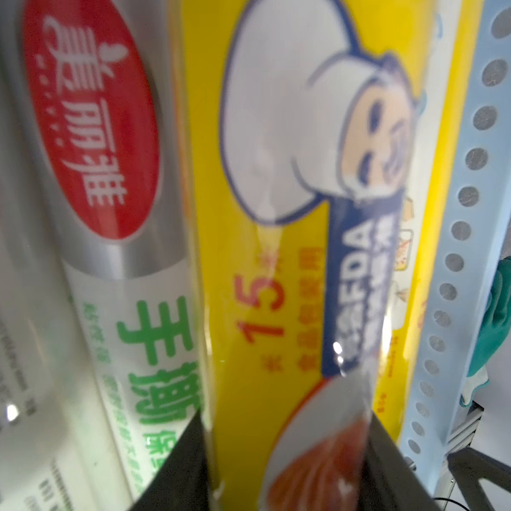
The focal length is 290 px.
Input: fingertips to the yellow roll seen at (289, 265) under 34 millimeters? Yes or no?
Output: No.
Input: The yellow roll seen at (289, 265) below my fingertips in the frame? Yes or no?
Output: No.
